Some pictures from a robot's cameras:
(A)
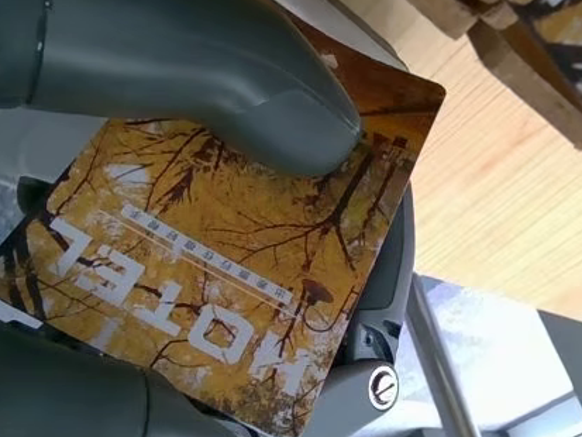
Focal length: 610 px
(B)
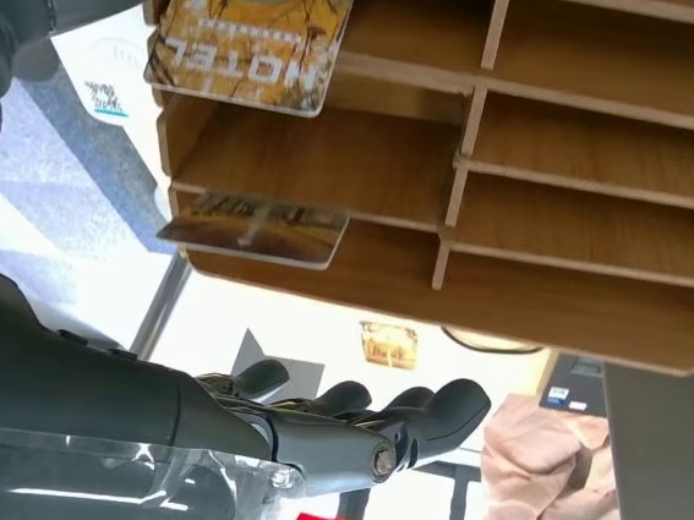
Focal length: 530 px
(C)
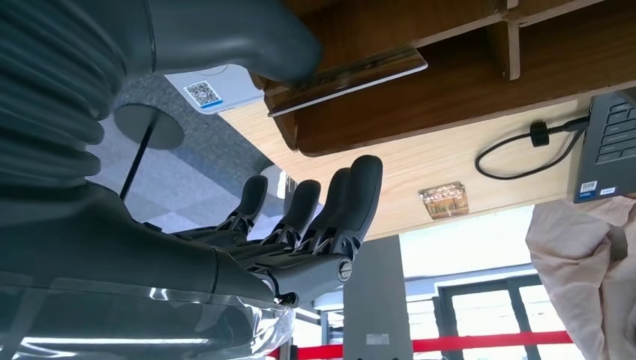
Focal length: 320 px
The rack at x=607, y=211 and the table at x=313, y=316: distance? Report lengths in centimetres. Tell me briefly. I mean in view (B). My estimate is 37.6 centimetres.
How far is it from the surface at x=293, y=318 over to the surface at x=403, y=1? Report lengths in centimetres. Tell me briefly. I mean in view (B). They're about 41.3 centimetres apart.
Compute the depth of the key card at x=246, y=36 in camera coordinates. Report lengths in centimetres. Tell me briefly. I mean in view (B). Around 15.2 centimetres.
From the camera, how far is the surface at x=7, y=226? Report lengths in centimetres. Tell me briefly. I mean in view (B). 220.2 centimetres, roughly.
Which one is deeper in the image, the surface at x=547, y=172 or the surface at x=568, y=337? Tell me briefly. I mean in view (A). The surface at x=568, y=337, I'd say.
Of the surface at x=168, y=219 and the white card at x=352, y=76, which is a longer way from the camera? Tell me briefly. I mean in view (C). The surface at x=168, y=219 is more distant.
